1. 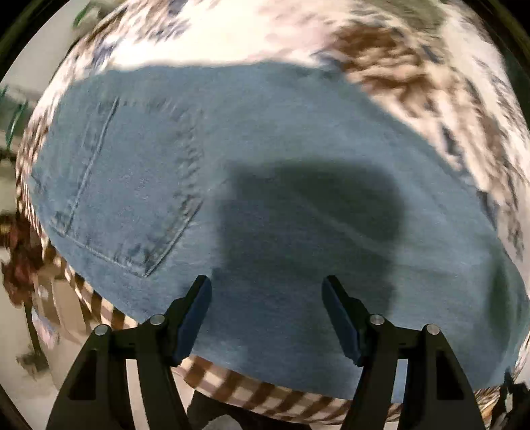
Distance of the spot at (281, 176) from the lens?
15.0 cm
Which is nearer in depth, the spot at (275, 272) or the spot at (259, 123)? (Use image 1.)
the spot at (275, 272)
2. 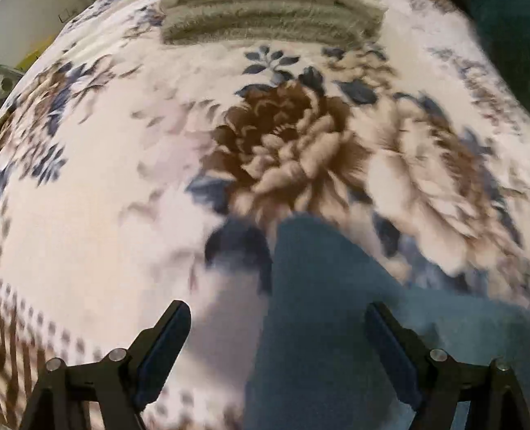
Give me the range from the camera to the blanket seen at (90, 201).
18.6 cm
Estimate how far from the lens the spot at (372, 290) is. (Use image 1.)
13.0 cm
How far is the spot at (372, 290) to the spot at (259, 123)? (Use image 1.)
15.9 cm
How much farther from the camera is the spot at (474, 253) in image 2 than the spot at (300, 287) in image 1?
3.7 cm
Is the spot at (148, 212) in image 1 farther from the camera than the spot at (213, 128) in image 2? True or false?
false
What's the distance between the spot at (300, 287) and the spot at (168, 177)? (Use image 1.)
13.0 cm
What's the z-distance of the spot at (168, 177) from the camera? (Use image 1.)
15.0 cm
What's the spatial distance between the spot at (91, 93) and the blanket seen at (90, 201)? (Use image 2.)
16.4 cm
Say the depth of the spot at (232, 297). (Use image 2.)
16.3 cm
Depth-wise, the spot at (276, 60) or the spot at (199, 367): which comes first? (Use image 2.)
the spot at (199, 367)
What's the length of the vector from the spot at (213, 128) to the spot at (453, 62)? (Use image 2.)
39.2 cm
